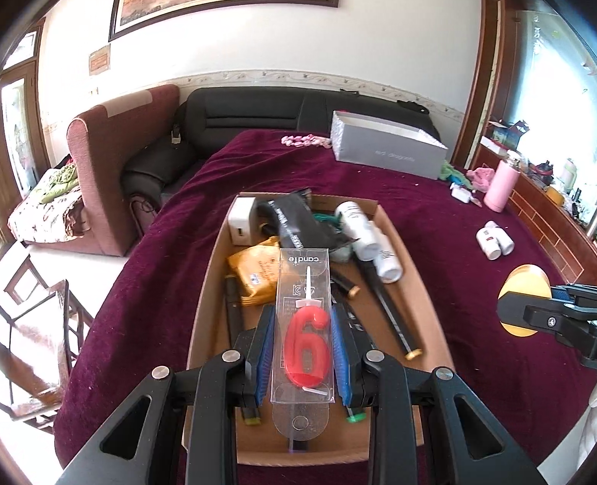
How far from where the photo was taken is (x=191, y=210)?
1.018 feet

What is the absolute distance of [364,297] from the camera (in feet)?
0.76

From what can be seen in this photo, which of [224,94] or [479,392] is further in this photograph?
[224,94]

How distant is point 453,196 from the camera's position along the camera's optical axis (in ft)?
1.57

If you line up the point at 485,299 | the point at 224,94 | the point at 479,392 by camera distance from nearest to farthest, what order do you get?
the point at 479,392
the point at 485,299
the point at 224,94

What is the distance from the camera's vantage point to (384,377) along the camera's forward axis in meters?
0.06

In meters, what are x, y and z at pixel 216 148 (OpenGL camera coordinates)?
(-0.517, 0.599, -1.338)

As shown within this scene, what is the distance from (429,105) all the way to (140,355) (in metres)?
2.07

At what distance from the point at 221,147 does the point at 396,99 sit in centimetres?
130.0

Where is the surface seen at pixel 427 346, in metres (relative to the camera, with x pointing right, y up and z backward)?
(0.120, -0.095, -0.178)

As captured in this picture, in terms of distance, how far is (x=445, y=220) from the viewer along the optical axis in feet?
1.26

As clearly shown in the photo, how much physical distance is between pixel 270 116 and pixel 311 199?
4.164 feet

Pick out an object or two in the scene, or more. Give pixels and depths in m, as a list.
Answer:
- cardboard tray [208,300]: 0.183 m
- packaged candle [305,331]: 0.103 m

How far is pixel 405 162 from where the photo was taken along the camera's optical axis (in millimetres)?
509

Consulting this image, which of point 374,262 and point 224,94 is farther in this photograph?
point 224,94

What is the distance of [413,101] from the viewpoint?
139.7 cm

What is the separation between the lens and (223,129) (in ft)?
4.35

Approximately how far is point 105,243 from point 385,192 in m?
1.46
